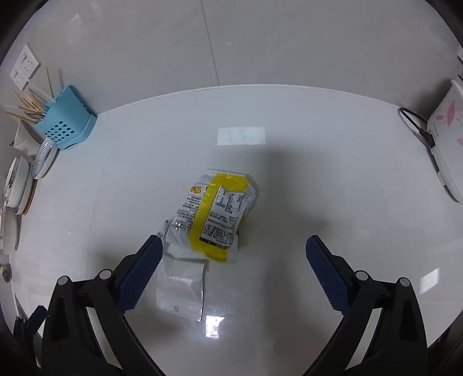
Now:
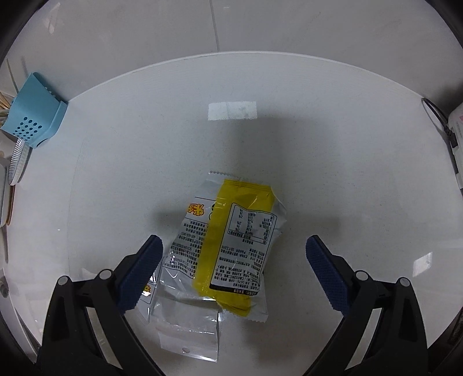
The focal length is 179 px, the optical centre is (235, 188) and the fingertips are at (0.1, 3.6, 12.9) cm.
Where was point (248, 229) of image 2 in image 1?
[229, 203]
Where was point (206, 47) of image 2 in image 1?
[210, 81]
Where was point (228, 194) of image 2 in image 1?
[217, 181]
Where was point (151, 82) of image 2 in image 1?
[169, 107]
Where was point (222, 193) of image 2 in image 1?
[214, 181]
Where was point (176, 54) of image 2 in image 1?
[188, 85]
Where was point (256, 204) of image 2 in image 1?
[235, 187]
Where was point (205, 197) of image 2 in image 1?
[202, 183]
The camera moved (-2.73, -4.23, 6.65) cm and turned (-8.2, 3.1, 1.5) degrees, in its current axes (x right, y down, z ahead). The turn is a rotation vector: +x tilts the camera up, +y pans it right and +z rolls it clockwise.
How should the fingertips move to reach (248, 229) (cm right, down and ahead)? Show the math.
Match in image 1: (229, 203)
Lens distortion: small
Corrected for the turn = (229, 203) rotated by (8.2, -3.1, -1.5) degrees = (219, 178)
Shift in y = 178 − 229 = -51 px
Pixels from centre = 178 − 188 = -10 px
Depth = (focal length × move down − pixels from centre × move ahead) ÷ shift = (179 × (-4.23) − (-10) × 6.65) ÷ (-51) = (-757.17 − (-66.5)) ÷ (-51) = -690.67 ÷ (-51) = 13.5 cm
Right of the camera = (x − centre x) × depth ÷ focal length = (248 − 235) × 13.5 ÷ 179 = 1.0 cm
Down from the camera = (y − centre y) × depth ÷ focal length = (229 − 188) × 13.5 ÷ 179 = 3.1 cm
From the fingertips = (right, down, depth) − fingertips = (1.0, 3.1, 13.5) − (0.1, 3.6, 12.9) = (0.9, -0.5, 0.6) cm
Between the fingers? maybe
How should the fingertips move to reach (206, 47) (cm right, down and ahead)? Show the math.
Match in image 1: (210, 81)
Lens distortion: too large to triangulate
Depth ≈ 18.4 cm
Right of the camera ≈ -4.0 cm
Down from the camera ≈ -19.1 cm
From the fingertips = (right, down, depth) − fingertips = (-4.0, -19.1, 18.4) − (0.1, 3.6, 12.9) = (-4.1, -22.7, 5.5) cm
Between the fingers? no
